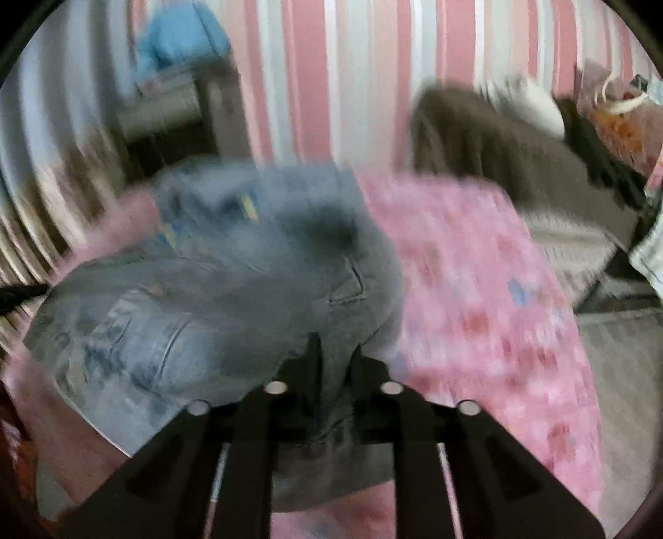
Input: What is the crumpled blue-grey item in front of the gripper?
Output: A denim garment
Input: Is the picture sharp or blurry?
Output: The picture is blurry, with soft details across the scene.
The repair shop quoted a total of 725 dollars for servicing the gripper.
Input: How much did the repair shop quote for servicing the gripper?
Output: The repair shop quoted 725 dollars.
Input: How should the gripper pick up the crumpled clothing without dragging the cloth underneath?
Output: Pinch a raised fold of the garment only, then lift it straight up slowly.
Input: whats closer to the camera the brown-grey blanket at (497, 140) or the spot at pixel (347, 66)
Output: the brown-grey blanket at (497, 140)
